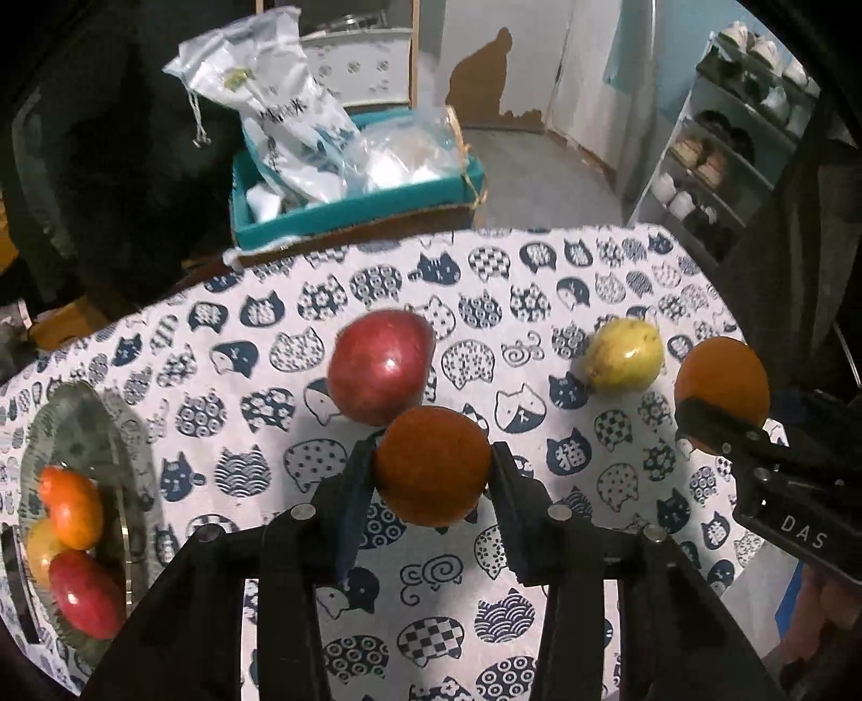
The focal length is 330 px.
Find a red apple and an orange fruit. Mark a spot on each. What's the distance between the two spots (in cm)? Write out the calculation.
Red apple: pixel (381, 356), depth ~ 17.4 cm
Orange fruit: pixel (432, 458), depth ~ 10.0 cm
Difference in the image plane ~ 4.2 cm
Depth difference = 17.4 - 10.0 = 7.4 cm
Total distance = sqrt(difference in the image plane**2 + depth difference**2) = sqrt(4.2**2 + 7.4**2) = 8.5 cm
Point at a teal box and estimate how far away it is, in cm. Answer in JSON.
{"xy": [348, 212], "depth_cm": 37.2}
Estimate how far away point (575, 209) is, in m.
1.04
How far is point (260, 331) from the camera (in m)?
0.24
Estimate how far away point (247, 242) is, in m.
0.34
